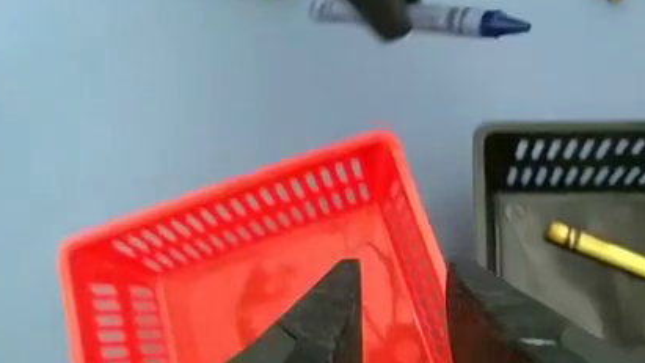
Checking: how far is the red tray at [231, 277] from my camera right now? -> ~10.2 in
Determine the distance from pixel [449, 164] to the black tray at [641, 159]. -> ~3.4 in
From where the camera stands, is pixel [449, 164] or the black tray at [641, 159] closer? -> the black tray at [641, 159]
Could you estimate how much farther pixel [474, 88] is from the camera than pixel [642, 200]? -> ~1.4 in
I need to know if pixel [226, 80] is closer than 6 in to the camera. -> nope
